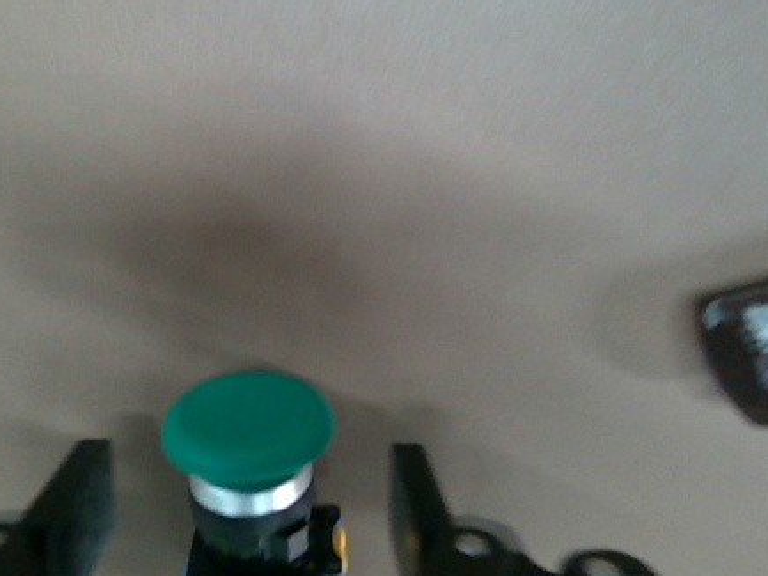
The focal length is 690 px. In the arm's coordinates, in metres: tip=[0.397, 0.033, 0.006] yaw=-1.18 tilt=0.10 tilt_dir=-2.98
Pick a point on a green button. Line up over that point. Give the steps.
Green button: at (250, 428)
Going straight down, the gripper lands at: (255, 477)
Offset right in the picture: about 0.000 m
Offset up in the picture: about 0.019 m
Picture right, in the arm's axes = (cos(yaw), sin(yaw)) = (cos(-1.18), sin(-1.18)) = (0.381, -0.925)
Picture up, in the arm's axes = (-sin(yaw), cos(yaw)) = (0.925, 0.381)
Move = offset right * picture right + offset up * picture up = 0.000 * (0.381, -0.925) + 0.019 * (0.925, 0.381) = (0.018, 0.007) m
Goal = tip + move = (0.397, 0.033) + (0.018, 0.007) = (0.415, 0.040) m
Distance to move = sqrt(0.018^2 + 0.007^2) = 0.019 m
Lined up before the move (within 0.02 m)? 0.019 < 0.02, so yes
